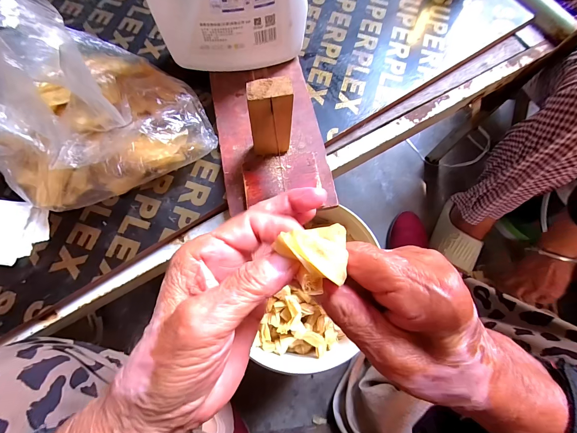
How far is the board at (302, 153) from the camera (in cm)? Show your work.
Edge pixels: (300, 65), (325, 207)
True size ≈ 14.9 cm
Apparent size = √((325 - 300)² + (207 - 65)²) = 144 px
Focal length ≈ 270 px
Distance from the camera = focal length · true size / apparent size = 270 · 14.9 / 144 = 27.9 cm
